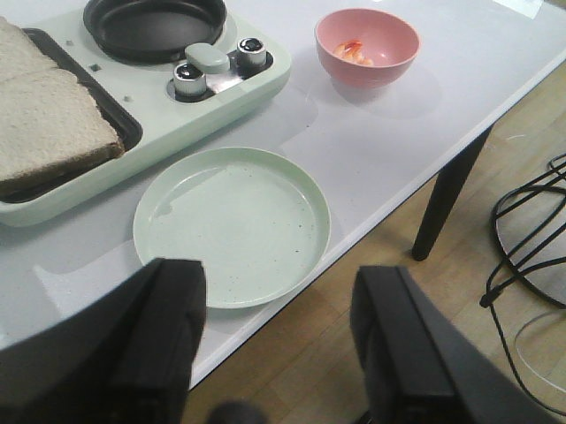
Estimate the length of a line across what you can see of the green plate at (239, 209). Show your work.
True size: about 18.1 cm
Opposite edges: (160, 174), (309, 273)
Size in the image = sqrt((309 - 160)^2 + (273 - 174)^2) = 179 px
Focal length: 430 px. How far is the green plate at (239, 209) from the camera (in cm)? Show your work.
Depth = focal length * true size / size in the image = 430 * 18.1 / 179 = 43.5 cm
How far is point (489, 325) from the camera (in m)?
1.209
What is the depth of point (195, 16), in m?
0.572
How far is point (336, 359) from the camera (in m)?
1.133
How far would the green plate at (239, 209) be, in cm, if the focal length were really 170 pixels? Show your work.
Depth = focal length * true size / size in the image = 170 * 18.1 / 179 = 17.2 cm
